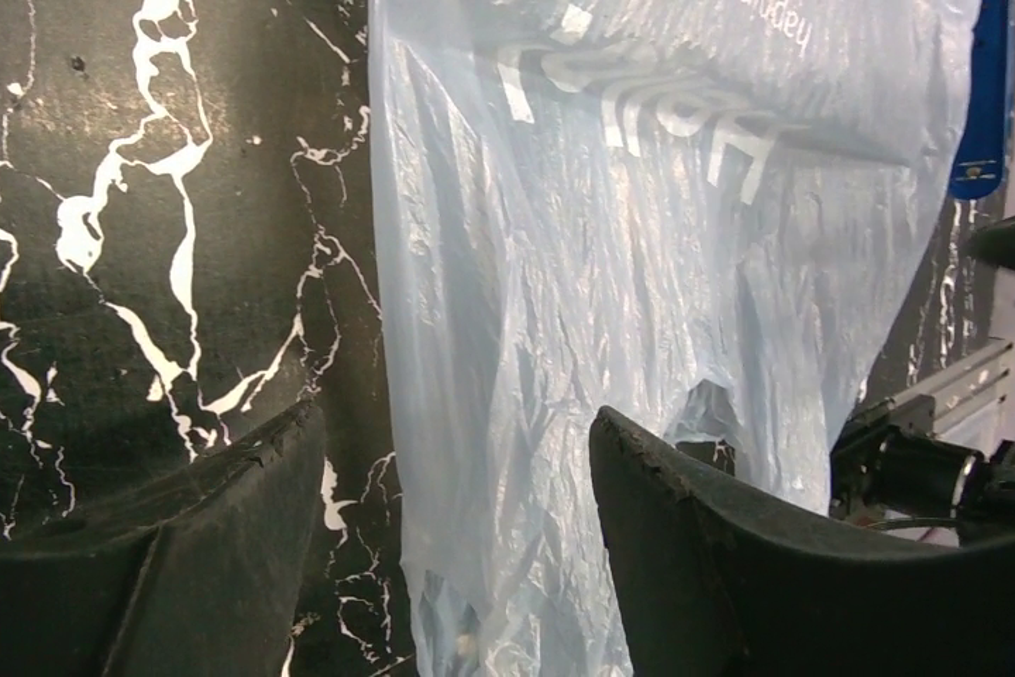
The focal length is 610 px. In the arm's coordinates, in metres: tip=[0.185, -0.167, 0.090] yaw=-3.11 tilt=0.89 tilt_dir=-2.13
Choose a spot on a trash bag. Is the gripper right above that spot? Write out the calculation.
Trash bag: at (660, 165)
Going straight down, the gripper lands at: (327, 361)
Gap right in the image ≈ 0.146 m
Gap up in the image ≈ 0.074 m
Image right, in the arm's axes = (cos(yaw), sin(yaw)) = (cos(-3.11), sin(-3.11)) = (-1.000, -0.032)
Image up, in the arm's axes = (-sin(yaw), cos(yaw)) = (0.032, -1.000)
Move = gap right × image right + gap up × image up = 0.146 × (-1.000, -0.032) + 0.074 × (0.032, -1.000) = (-0.144, -0.079) m
New position = tip + move = (0.185, -0.167) + (-0.144, -0.079) = (0.041, -0.246) m
Length of the move = √((-0.144)² + (-0.079)²) = 0.164 m
Lined up (within 0.02 m)? 0.164 ≥ 0.02, so no
